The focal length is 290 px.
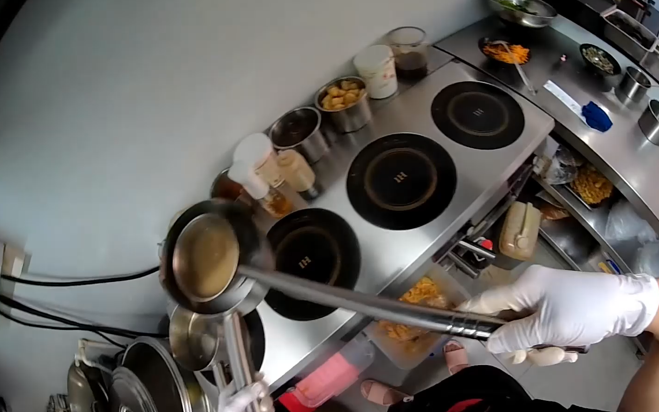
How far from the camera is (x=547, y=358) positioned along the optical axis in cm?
13.8

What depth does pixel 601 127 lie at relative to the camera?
57.0 centimetres

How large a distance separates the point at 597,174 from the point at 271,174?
108.5cm

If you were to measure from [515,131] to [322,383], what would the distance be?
973 mm

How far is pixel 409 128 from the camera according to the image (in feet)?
2.607

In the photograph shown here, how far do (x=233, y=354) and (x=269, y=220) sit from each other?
436 millimetres

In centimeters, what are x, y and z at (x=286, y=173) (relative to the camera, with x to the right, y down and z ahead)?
(-9.8, -7.5, 64.6)

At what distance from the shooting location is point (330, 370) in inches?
31.23

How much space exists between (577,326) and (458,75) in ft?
3.149

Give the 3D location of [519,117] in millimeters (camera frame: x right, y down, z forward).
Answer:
(543, -279, 676)

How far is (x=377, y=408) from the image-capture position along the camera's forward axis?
1.118m

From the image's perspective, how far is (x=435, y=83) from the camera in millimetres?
849

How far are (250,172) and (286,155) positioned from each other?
10.0 cm

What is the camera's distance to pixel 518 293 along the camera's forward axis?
161 mm

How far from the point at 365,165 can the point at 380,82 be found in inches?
10.44

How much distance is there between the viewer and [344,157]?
34.54 inches

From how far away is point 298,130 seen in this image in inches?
32.16

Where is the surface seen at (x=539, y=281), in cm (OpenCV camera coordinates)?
(14.1, 5.0, 14.9)
